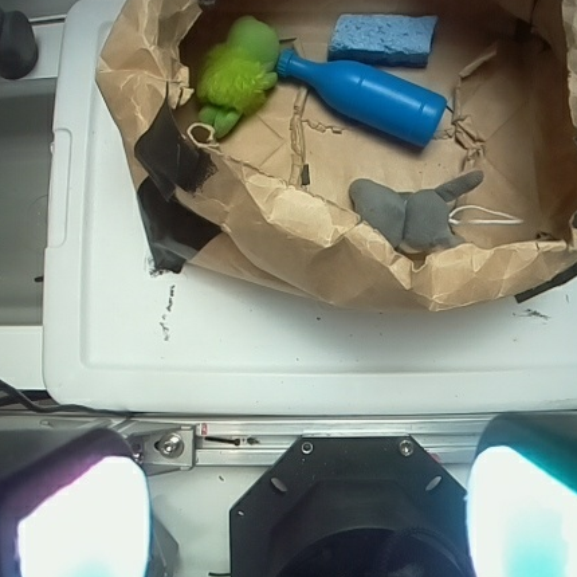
If the green animal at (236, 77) is dragged toward the blue bottle at (379, 99), which side of the green animal trails, right or left?
left
If this photo were flipped horizontally, left to right, would the blue bottle at (379, 99) be on the left or right side of the green animal?
left
